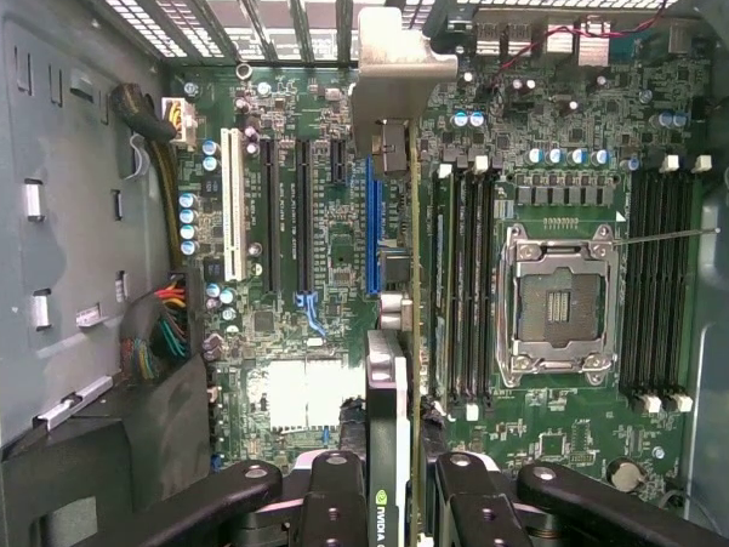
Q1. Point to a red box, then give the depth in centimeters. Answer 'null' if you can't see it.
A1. null

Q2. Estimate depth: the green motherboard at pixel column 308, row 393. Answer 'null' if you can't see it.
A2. 29.5 cm

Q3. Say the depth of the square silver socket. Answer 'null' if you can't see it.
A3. 29.6 cm

